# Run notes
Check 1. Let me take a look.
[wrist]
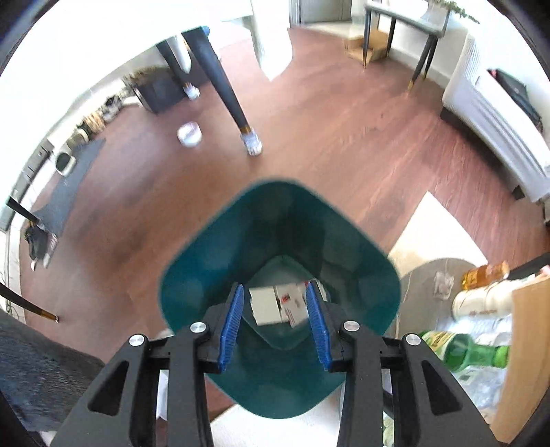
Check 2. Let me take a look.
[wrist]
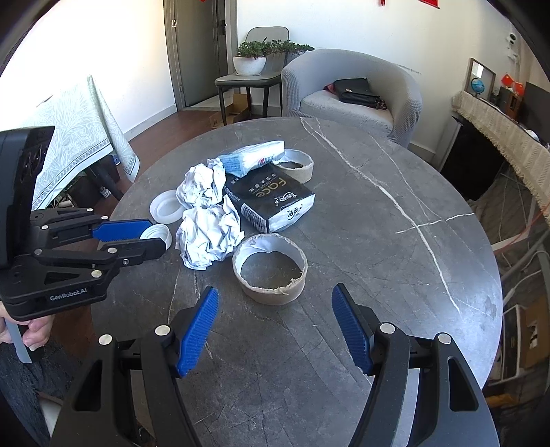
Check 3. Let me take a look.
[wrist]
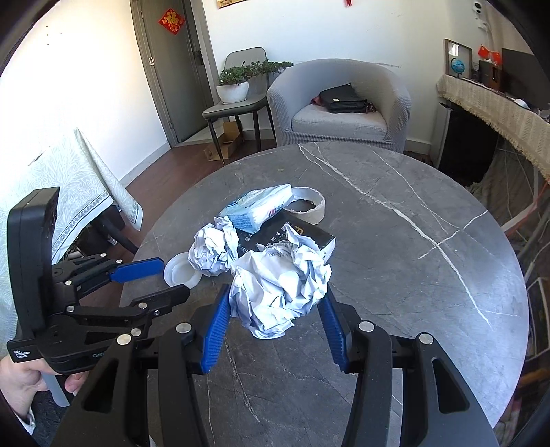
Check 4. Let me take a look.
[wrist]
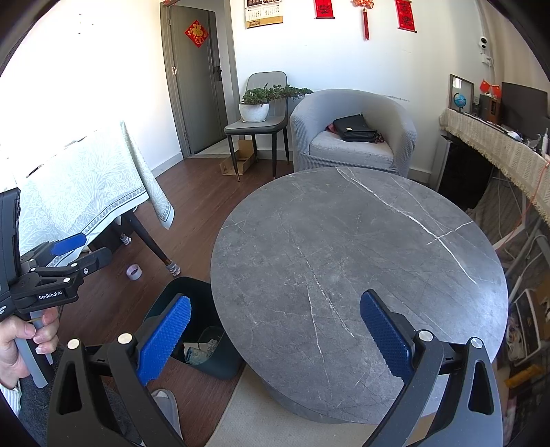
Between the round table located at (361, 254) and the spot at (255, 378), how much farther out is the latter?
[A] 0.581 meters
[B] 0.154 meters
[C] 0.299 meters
C
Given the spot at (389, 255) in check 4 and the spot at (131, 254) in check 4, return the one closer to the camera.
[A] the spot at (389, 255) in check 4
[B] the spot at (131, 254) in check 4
A
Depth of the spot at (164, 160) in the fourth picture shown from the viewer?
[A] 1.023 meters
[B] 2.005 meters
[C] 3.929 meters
B
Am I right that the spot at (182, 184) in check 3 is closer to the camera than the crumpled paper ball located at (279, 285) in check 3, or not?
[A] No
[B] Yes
A
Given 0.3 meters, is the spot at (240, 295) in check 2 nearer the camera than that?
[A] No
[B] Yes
B
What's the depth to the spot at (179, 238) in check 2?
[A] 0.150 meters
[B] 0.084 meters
A
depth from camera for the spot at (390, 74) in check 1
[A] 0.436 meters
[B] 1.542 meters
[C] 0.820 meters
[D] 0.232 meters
C
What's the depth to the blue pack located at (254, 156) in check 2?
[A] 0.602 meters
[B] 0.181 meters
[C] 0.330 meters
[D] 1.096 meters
B
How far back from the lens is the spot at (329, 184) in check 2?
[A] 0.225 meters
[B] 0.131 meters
A
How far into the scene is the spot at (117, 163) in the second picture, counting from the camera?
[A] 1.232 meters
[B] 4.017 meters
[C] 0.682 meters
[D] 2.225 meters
A
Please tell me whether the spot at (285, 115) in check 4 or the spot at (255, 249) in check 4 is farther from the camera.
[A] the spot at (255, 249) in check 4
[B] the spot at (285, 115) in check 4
B
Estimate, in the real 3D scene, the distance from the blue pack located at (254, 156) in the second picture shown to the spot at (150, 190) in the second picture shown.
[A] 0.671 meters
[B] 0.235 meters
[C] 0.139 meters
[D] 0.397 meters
C
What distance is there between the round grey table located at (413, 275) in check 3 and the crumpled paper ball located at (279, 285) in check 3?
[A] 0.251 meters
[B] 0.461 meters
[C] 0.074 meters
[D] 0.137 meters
D
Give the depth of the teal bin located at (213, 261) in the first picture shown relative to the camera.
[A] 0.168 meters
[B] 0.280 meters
B
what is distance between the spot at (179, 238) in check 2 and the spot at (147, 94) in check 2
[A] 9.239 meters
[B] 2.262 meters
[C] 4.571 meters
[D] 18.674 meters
B
